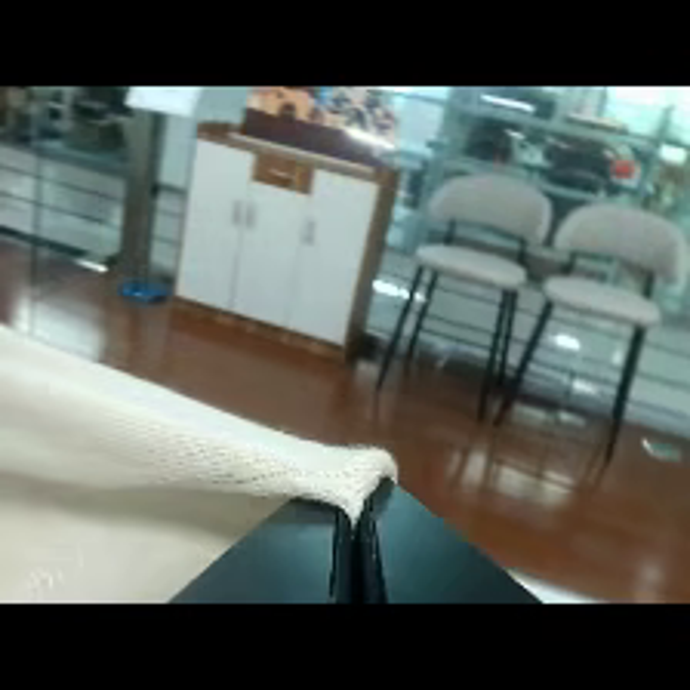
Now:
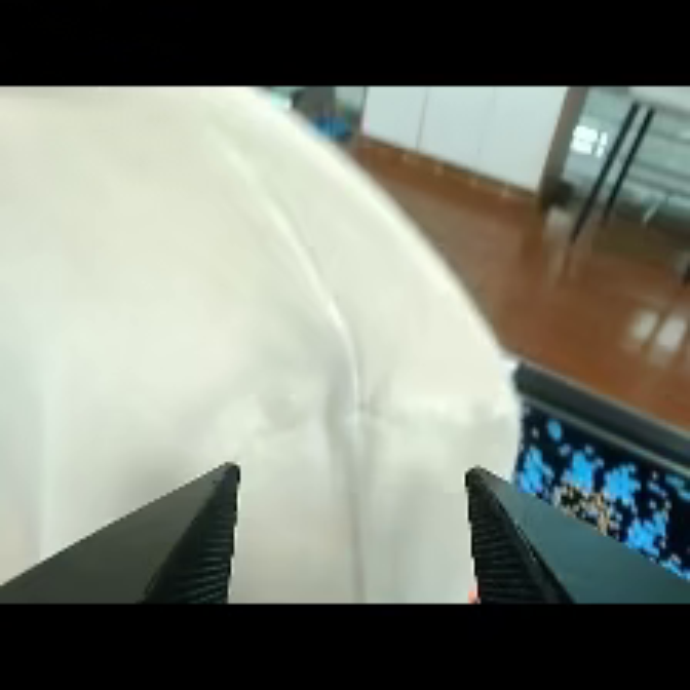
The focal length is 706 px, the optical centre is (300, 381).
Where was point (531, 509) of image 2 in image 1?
on the gripper
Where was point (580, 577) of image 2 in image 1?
on the gripper
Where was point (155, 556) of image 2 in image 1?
on the gripper
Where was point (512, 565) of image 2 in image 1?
on the gripper
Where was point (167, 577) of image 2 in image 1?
on the gripper
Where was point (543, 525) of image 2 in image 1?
on the gripper
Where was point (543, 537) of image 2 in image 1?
on the gripper
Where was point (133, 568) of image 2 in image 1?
on the gripper
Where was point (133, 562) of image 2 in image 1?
on the gripper
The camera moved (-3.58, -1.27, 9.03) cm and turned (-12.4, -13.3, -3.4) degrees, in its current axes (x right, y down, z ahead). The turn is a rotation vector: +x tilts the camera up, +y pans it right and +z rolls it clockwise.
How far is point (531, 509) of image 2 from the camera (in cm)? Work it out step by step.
In image 1: it moves with the camera, so can't triangulate
Depth: about 13.9 cm
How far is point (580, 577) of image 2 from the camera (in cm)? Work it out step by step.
In image 1: it moves with the camera, so can't triangulate
Depth: about 11.2 cm
